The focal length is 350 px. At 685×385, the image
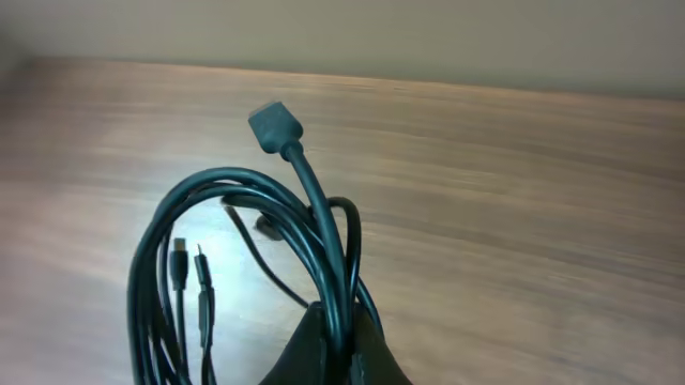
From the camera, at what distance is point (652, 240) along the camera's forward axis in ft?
1.178

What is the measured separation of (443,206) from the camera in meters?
0.415

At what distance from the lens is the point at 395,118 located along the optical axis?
0.486m

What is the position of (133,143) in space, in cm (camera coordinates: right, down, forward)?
(-33.0, -7.6, 55.3)

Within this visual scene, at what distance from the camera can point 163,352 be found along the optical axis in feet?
0.404

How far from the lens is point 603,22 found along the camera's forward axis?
14.83 inches

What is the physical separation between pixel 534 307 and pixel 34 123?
0.831 m

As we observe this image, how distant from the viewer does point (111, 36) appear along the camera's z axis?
618mm

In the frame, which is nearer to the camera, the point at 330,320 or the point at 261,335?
the point at 330,320

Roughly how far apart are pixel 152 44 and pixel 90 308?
443 mm

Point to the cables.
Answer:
(268, 213)

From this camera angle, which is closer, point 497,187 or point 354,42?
point 497,187

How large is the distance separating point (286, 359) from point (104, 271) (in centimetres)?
49.9

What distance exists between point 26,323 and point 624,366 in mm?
671

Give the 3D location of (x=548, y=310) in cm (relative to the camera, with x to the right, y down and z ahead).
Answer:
(21.0, 12.0, 34.6)

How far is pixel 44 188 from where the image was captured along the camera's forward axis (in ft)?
1.778

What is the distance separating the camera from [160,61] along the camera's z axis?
64.0cm

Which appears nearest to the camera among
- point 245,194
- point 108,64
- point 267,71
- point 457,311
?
point 245,194
